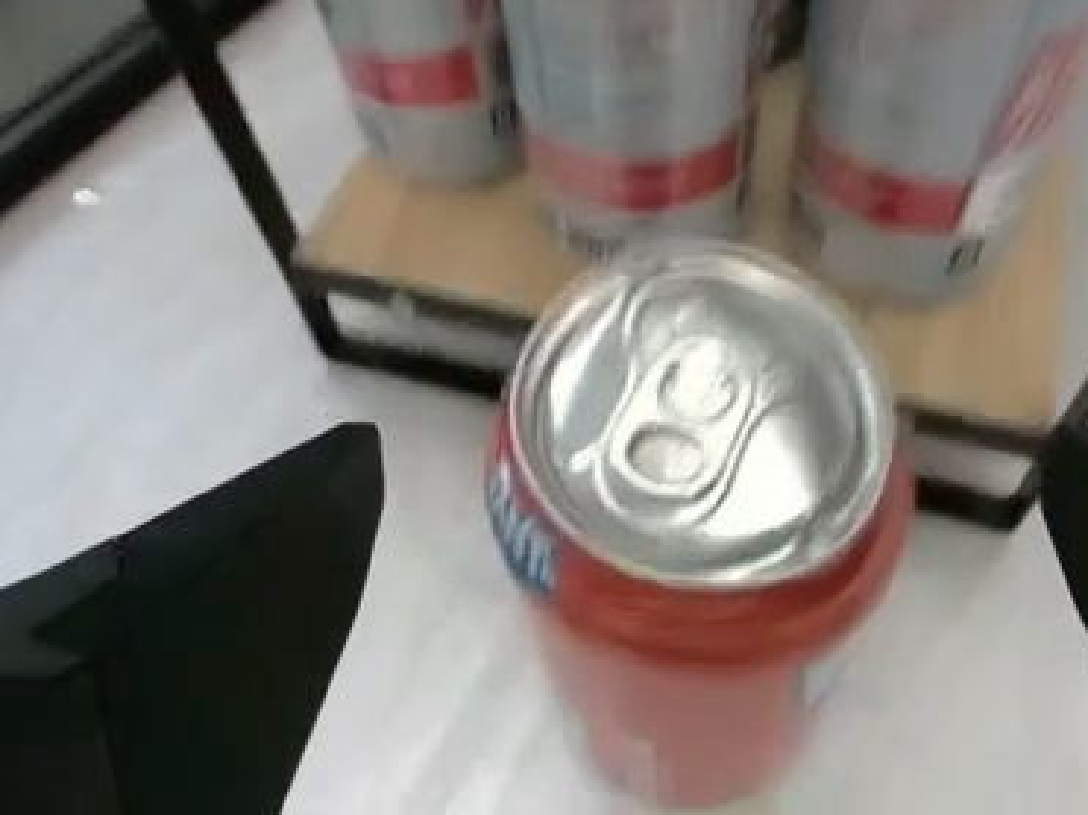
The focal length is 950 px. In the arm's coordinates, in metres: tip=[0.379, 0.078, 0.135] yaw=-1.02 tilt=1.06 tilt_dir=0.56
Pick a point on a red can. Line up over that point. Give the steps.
Red can: at (696, 526)
Where the gripper would land: (699, 519)
Gap right in the picture ≈ -0.001 m
Gap up in the picture ≈ -0.001 m
Picture right, in the arm's axes = (cos(yaw), sin(yaw)) = (cos(-1.02), sin(-1.02)) = (0.523, -0.852)
Picture up, in the arm's axes = (-sin(yaw), cos(yaw)) = (0.852, 0.523)
Move = gap right * picture right + gap up * picture up = -0.001 * (0.523, -0.852) + (-0.001) * (0.852, 0.523) = (-0.001, 0.000) m
Goal = tip + move = (0.379, 0.078) + (-0.001, 0.000) = (0.378, 0.078) m
Distance to move = sqrt((-0.001)^2 + 0.000^2) = 0.001 m
Already lined up (within 0.02 m)? 0.001 < 0.02, so yes
